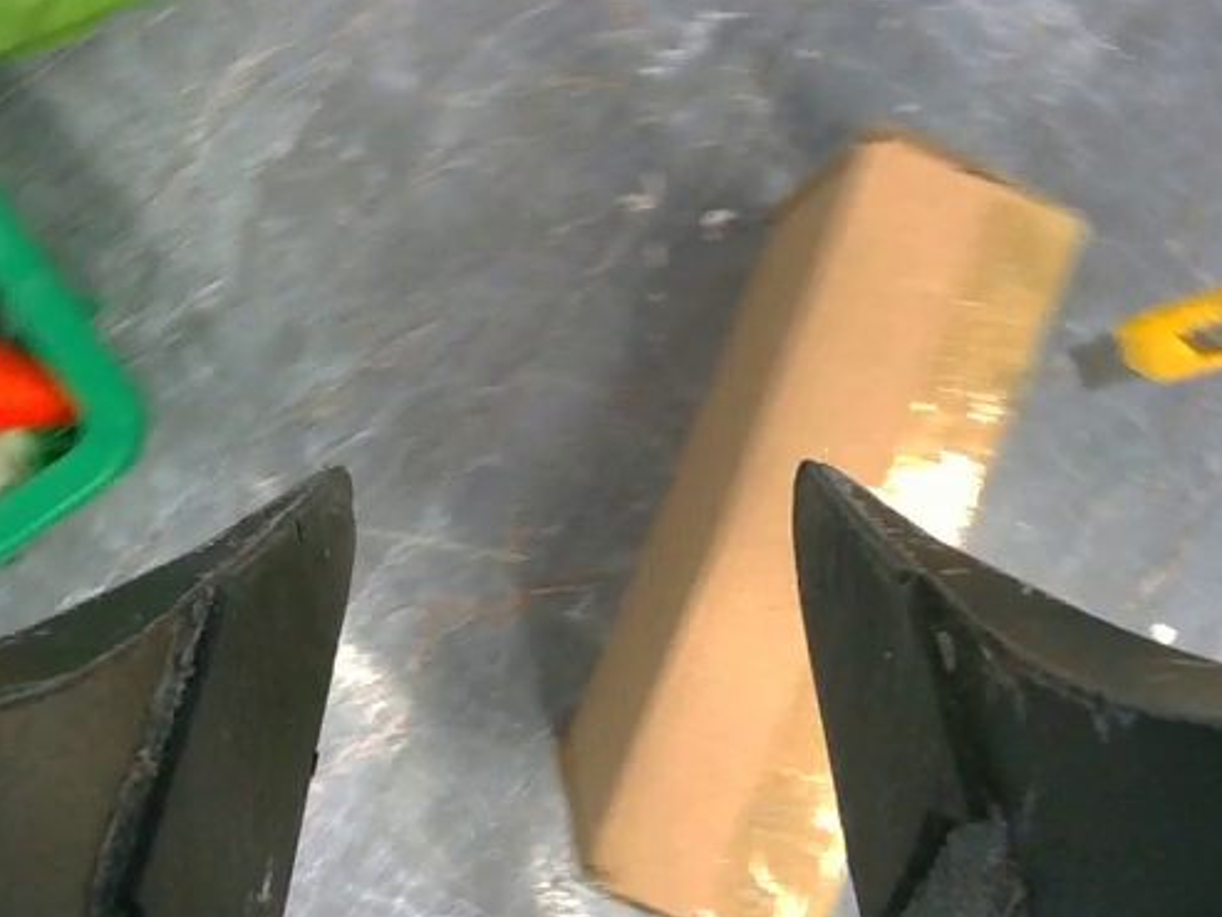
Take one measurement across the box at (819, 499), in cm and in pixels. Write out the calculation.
True size ≈ 17.7 cm
Edges: (667, 914), (947, 156)
Size in pixels = √((947 − 667)² + (914 − 156)²) = 808 px
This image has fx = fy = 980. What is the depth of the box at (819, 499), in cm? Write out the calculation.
Depth = focal length × true size / size in pixels = 980 × 17.7 / 808 = 21.5 cm
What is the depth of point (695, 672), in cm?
20.8
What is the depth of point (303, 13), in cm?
29.6
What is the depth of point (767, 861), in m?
0.205
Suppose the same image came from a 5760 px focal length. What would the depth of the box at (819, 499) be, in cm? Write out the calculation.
Depth = focal length × true size / size in pixels = 5760 × 17.7 / 808 = 126.2 cm
